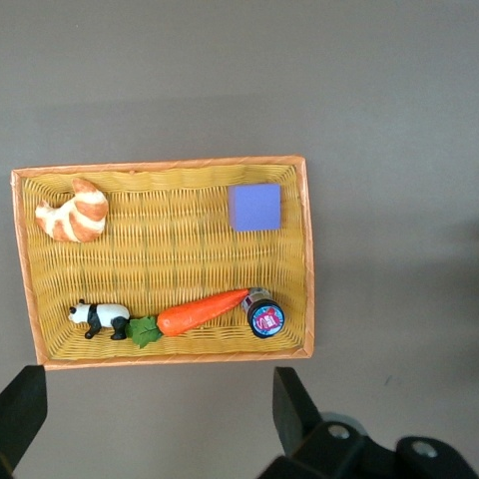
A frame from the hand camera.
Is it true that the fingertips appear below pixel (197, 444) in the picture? No.
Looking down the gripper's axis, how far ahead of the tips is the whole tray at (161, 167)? 36.4 centimetres.
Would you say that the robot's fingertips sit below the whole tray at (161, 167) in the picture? Yes.
